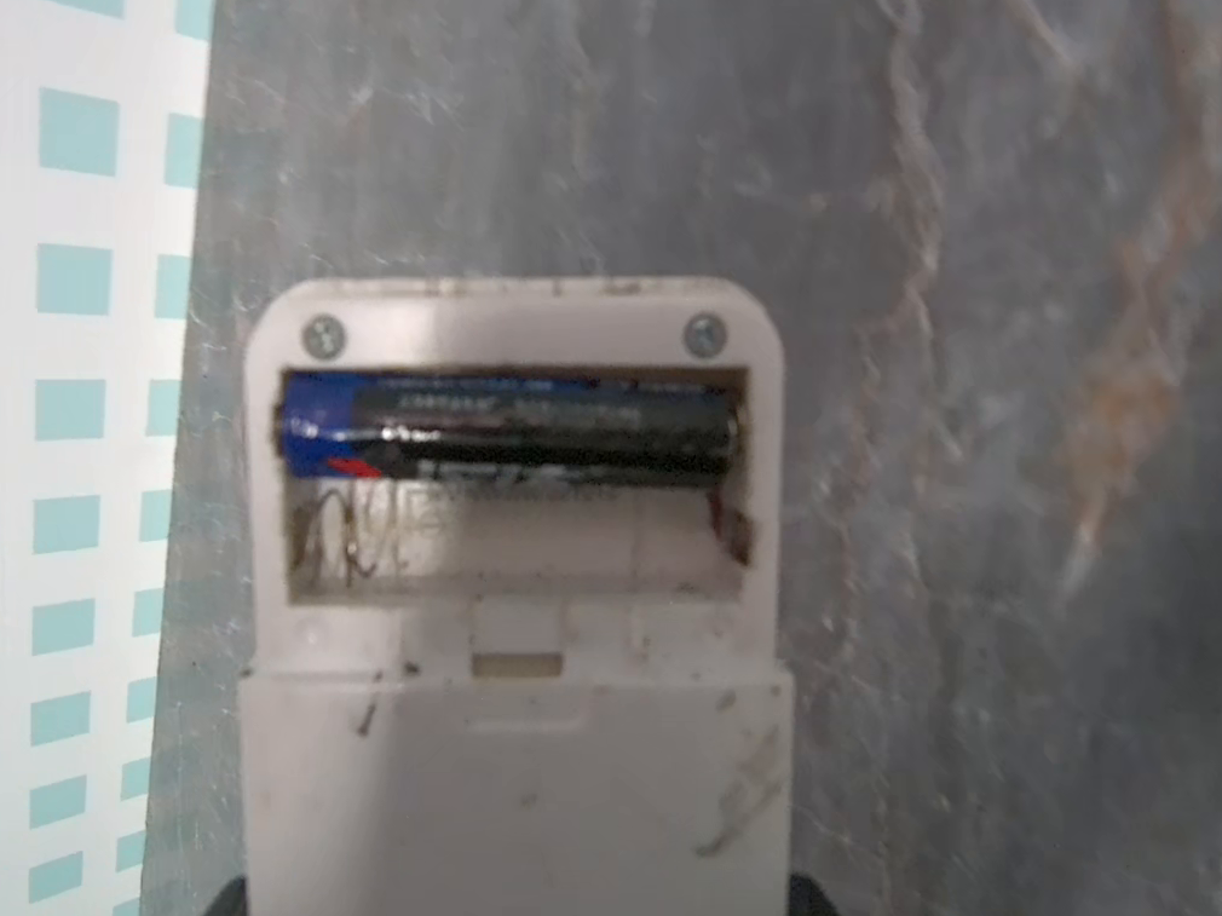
Measure how far the remote at (516, 835) and the battery at (509, 439) are from each other. Give it in centimeters. Round it.
I get 4 cm.

Along whichever side is longest, how long is the battery? Give it in centimeters. Round it.
It's about 4 cm long.

The battery is how far from the camera? Give it in centimeters. Round it.
I'd estimate 8 cm.

